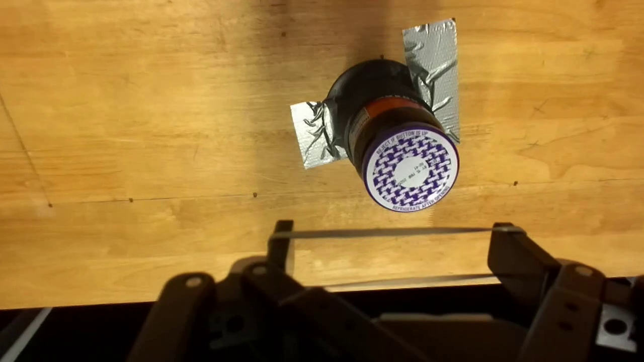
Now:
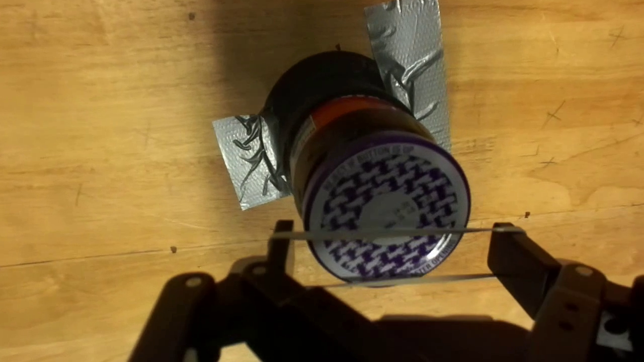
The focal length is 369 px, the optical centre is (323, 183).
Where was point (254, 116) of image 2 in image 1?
[320, 103]
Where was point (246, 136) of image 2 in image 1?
[313, 116]
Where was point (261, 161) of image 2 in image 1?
[322, 134]
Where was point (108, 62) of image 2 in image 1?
[225, 63]
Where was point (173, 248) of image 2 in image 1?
[254, 194]
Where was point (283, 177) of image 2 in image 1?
[336, 146]
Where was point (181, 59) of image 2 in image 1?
[274, 62]
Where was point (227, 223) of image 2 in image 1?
[293, 178]
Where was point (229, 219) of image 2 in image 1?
[295, 175]
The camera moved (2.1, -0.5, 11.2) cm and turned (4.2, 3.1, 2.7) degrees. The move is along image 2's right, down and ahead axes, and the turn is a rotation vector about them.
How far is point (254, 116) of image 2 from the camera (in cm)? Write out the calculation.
Match in image 1: (320, 103)
Lens distortion: small
Corrected for the turn = (320, 103) rotated by (-4.2, -3.1, -2.7) degrees = (297, 131)
Parallax in x = 297 - 254 = 43 px
Pixels from centre = 297 - 323 = -26 px
Depth = (focal length * move right - pixels from centre * move ahead) / parallax = (369 * 2.1 - (-26) * 11.2) / 43 = (774.9 - (-291.2)) / 43 = 1066.1 / 43 = 24.8 cm
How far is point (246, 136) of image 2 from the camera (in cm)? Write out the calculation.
Match in image 1: (313, 116)
Lens distortion: small
Corrected for the turn = (313, 116) rotated by (-4.2, -3.1, -2.7) degrees = (291, 144)
Parallax in x = 291 - 246 = 45 px
Pixels from centre = 291 - 323 = -32 px
Depth = (focal length * move right - pixels from centre * move ahead) / parallax = (369 * 2.1 - (-32) * 11.2) / 45 = (774.9 - (-358.4)) / 45 = 1133.3 / 45 = 25.2 cm
